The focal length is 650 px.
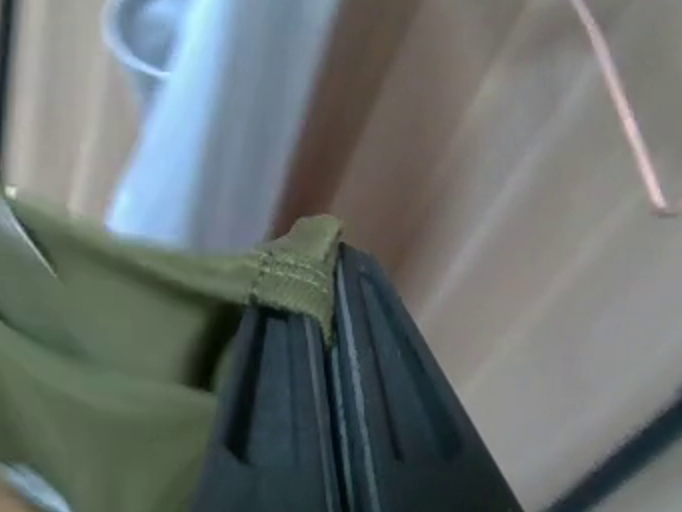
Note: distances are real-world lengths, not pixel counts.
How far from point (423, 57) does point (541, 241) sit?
0.218 metres

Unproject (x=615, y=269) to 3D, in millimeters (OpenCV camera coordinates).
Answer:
(265, 14, 659)

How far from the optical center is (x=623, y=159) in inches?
24.10

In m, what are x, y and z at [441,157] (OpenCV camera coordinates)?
(0.101, -0.101, 0.687)

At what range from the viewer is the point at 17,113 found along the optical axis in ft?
3.080

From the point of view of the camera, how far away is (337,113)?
28.18 inches

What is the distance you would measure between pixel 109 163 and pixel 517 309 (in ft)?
1.935

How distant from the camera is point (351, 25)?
0.666 metres

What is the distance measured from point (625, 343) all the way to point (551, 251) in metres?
0.122

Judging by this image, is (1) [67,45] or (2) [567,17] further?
(1) [67,45]

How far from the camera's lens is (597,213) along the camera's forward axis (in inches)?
25.33

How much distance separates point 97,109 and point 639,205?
0.671 m

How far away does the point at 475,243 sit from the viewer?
0.713 m

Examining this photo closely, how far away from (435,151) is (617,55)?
0.184 m

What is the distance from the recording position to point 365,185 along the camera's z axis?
741 mm

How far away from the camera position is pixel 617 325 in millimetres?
684

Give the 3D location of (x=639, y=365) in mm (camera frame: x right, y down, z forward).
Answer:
(304, 113, 692)

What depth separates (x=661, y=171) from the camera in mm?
604

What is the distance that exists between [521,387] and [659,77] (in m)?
0.363
